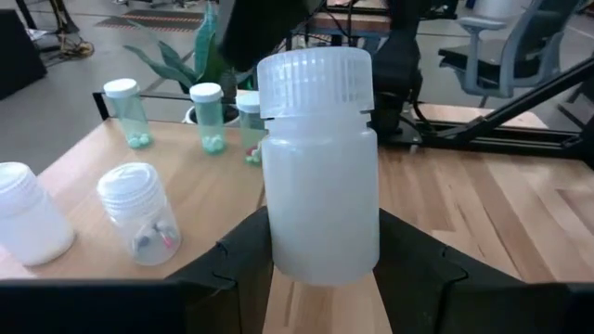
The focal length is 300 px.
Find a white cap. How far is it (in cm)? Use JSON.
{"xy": [128, 186], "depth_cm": 18.5}
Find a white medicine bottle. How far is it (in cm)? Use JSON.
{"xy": [319, 167], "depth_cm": 8.2}
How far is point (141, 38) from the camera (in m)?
3.76
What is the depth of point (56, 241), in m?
0.19
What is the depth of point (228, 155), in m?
0.28
